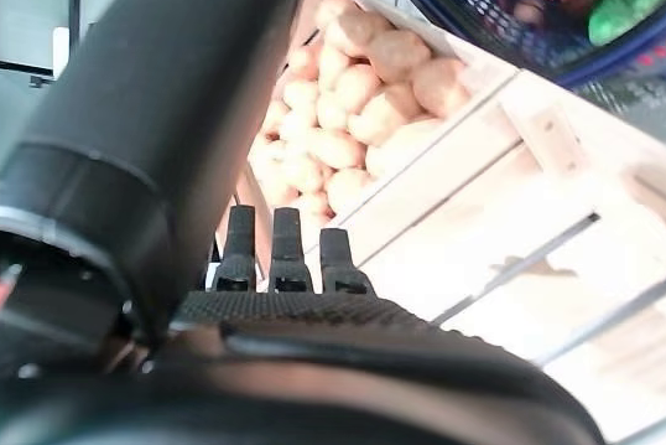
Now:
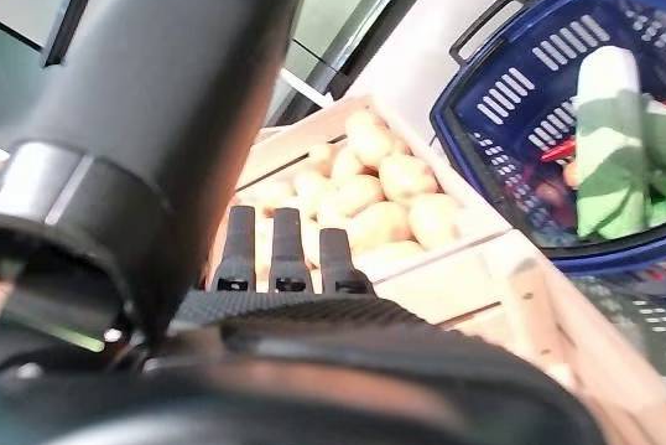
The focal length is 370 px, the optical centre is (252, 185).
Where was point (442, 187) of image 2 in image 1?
[436, 52]
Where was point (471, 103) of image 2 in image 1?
out of view
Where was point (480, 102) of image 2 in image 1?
out of view
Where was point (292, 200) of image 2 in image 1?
[290, 115]
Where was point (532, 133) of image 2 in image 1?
out of view
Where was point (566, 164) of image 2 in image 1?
out of view
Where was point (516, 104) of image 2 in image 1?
out of view
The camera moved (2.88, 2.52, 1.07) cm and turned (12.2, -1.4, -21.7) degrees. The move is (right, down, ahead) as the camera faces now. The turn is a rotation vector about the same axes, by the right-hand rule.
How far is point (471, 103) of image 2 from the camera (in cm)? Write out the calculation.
Same point in image 1: out of view, so can't triangulate
Depth ~ 67.8 cm
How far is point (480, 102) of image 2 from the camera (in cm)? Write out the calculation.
Same point in image 1: out of view, so can't triangulate
Depth ~ 67.8 cm
